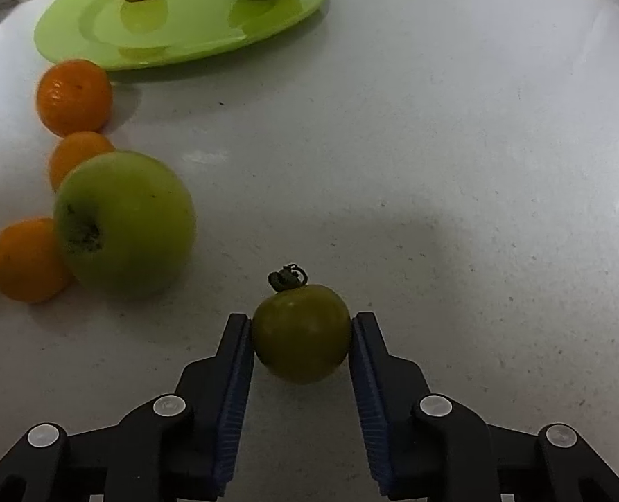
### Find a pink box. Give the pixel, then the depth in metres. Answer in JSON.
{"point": null, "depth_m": null}

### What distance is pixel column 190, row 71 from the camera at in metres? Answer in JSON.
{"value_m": 0.226}

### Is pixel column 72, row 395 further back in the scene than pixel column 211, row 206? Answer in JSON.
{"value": false}

